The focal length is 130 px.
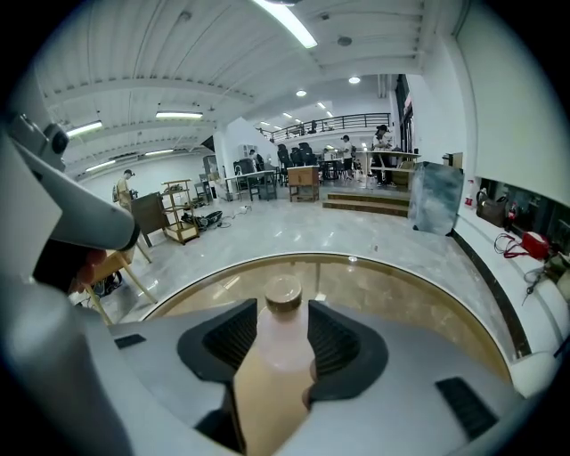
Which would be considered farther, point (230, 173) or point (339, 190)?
point (230, 173)

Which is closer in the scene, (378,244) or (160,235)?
(378,244)

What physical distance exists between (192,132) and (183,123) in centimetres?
111.2

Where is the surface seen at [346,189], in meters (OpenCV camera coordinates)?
(1.256, -0.902, 2.502)

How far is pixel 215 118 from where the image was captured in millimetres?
3098

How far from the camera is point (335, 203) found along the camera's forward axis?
2.151 meters

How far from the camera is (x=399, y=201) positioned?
180.3 centimetres

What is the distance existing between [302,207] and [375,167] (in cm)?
174.5

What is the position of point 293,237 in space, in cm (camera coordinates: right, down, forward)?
(9.1, 3.6, 137.5)

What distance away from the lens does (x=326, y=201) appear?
2287 millimetres

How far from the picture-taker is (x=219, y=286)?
265mm

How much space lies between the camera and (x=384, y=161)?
2.273 meters

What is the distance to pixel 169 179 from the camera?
4.242 m

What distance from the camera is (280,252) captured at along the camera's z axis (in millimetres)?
1144

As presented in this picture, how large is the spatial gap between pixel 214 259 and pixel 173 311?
1021 millimetres

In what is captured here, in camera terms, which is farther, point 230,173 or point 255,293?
point 230,173

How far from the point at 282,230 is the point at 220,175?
4.015 metres
